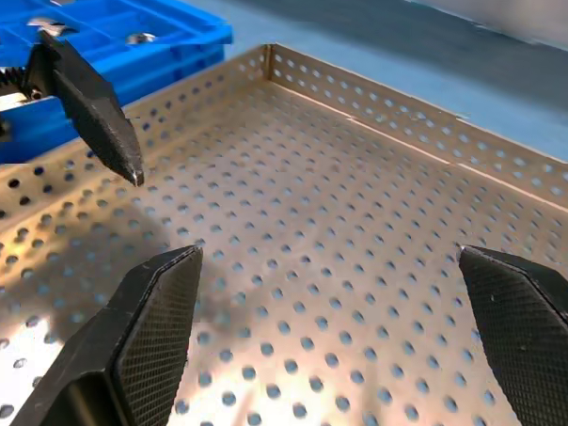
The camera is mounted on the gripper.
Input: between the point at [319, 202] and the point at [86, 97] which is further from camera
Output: The point at [319, 202].
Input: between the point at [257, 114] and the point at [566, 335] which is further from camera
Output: The point at [257, 114].
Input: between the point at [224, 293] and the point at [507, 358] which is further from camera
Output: The point at [224, 293].
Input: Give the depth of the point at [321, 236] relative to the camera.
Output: 9.8 inches.
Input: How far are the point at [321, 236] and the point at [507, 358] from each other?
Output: 6.8 inches.
